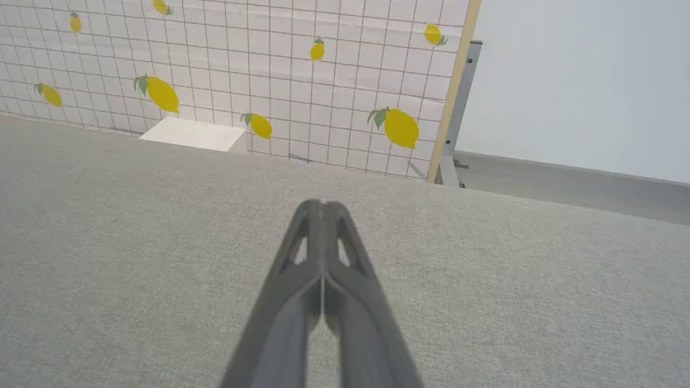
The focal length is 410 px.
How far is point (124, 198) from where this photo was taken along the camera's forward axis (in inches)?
14.17

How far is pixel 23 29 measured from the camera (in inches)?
36.26

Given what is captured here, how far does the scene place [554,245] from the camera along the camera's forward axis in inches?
14.79

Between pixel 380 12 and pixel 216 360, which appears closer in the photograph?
pixel 216 360

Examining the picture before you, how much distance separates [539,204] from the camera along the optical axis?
44.3 cm

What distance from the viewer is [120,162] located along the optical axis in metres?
0.418

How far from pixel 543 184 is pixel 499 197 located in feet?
2.562

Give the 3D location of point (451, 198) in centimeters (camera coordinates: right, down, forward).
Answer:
(10.7, 0.5, 42.6)

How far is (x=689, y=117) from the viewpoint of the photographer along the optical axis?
0.990 meters

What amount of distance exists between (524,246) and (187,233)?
11.30 inches

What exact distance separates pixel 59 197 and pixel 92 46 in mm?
762

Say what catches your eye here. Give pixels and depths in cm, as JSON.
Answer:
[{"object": "lemon-patterned panel", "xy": [275, 1], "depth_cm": 81.1}]

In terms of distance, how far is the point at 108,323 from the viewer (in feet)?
0.828

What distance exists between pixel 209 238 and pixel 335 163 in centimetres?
67.3

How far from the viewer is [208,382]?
0.232 meters

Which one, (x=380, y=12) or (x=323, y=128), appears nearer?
(x=380, y=12)

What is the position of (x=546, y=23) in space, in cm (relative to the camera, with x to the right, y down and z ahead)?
(44.3, -37.6, 91.9)

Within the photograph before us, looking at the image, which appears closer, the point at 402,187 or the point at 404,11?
the point at 402,187
